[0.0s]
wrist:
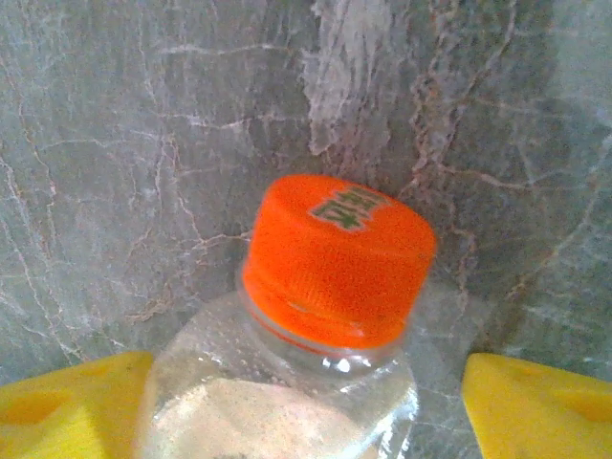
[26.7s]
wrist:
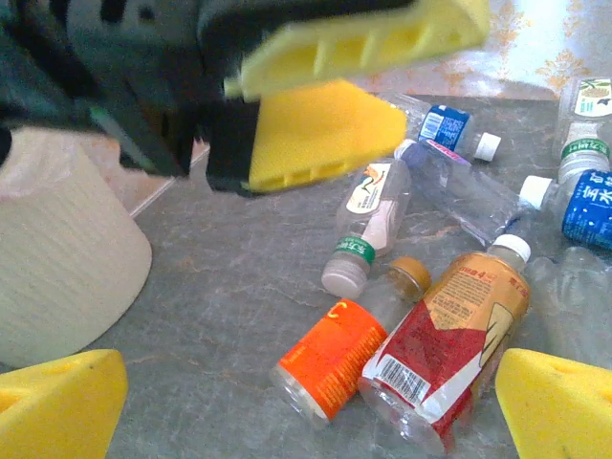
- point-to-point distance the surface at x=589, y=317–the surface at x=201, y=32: 352mm
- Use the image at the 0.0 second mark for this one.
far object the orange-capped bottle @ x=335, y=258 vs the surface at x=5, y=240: The surface at x=5, y=240
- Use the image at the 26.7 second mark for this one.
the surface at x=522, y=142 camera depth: 464mm
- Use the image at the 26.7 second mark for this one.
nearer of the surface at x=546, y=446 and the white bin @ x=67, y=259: The surface at x=546, y=446
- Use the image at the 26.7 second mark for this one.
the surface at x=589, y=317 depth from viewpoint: 297mm
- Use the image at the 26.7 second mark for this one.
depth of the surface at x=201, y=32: 68mm
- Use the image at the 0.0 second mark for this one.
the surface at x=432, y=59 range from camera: 64mm
